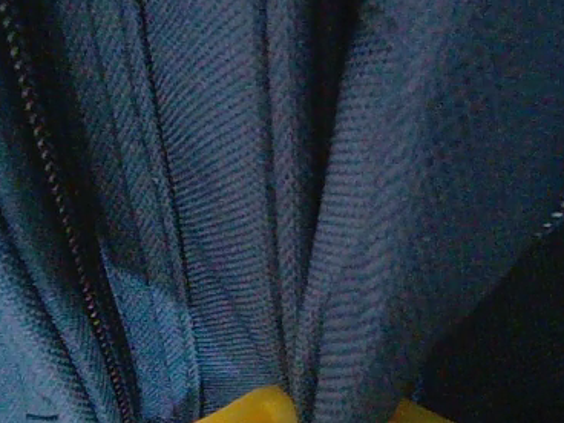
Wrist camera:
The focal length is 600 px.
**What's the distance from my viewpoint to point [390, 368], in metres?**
0.064 metres.

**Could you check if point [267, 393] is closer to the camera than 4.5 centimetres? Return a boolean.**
False

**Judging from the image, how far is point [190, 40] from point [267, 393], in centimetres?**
5.0 centimetres.

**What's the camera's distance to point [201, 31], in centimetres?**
7.2 centimetres.

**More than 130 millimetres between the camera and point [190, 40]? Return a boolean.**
False

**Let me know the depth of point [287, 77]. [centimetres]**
6.5 centimetres.

